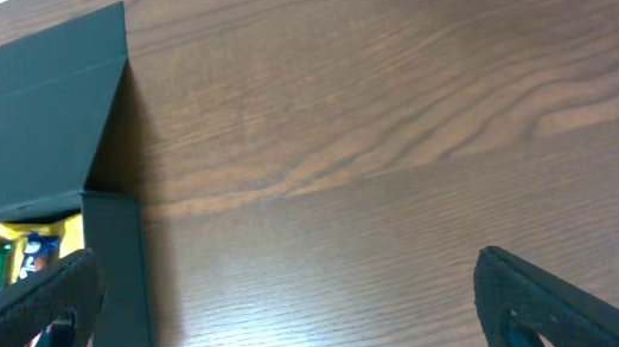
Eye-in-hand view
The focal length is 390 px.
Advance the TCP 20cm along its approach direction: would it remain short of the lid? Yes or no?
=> yes
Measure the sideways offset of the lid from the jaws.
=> 26cm left
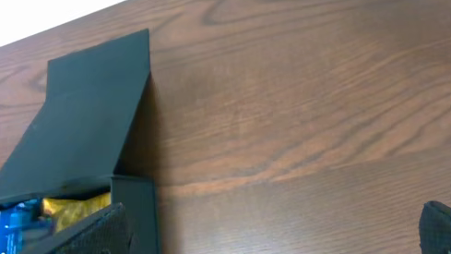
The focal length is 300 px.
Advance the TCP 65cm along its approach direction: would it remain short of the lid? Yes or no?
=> no
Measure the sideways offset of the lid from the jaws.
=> 27cm left
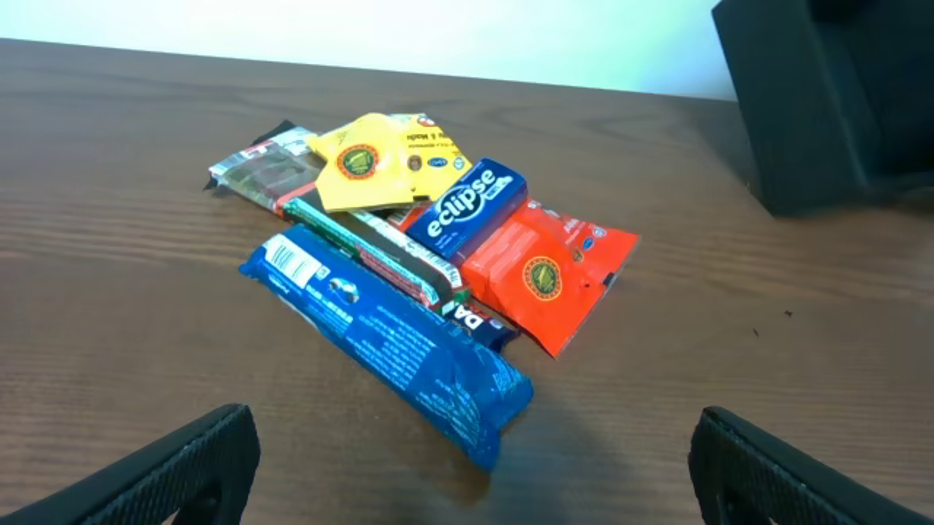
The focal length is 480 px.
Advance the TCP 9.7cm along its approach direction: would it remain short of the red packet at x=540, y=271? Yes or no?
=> yes
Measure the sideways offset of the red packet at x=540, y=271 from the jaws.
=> 4cm right
